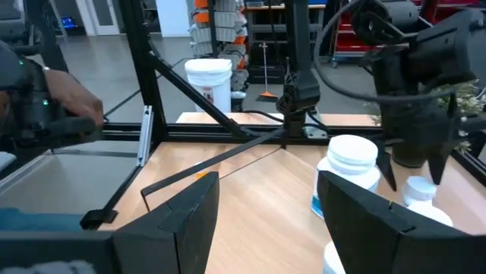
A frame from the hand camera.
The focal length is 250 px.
To reach the bottle at pixel <350, 159>, the hand has to go right.
In this image, the depth of the bottle at pixel <350, 159> is roughly 19.9 cm.
